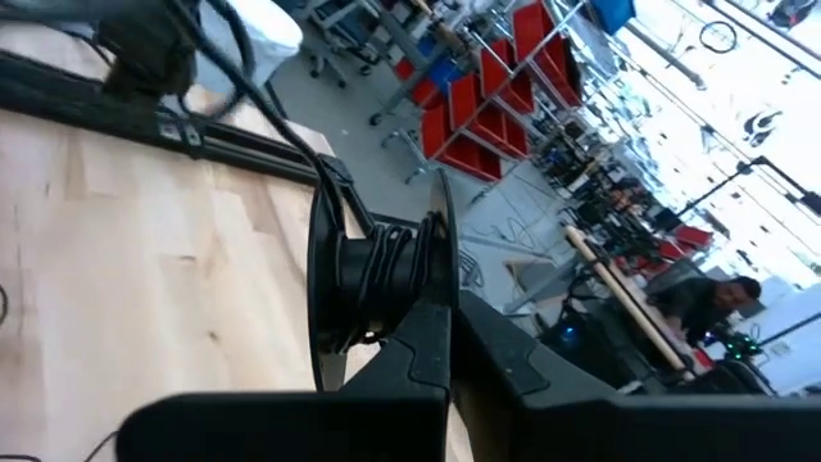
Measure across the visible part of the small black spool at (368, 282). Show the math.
Real span ~ 4.0 cm
Endpoints: (309, 288), (457, 275)
Apparent span = sqrt((457 - 309)**2 + (288 - 275)**2) = 149 px
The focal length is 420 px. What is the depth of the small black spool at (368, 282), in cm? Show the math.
Depth = focal length * real span / apparent span = 420 * 4.0 / 149 = 11.3 cm
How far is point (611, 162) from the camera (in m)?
4.53
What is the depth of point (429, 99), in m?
3.37
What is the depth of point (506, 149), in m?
3.59
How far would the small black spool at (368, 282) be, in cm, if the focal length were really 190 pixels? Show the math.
Depth = focal length * real span / apparent span = 190 * 4.0 / 149 = 5.1 cm
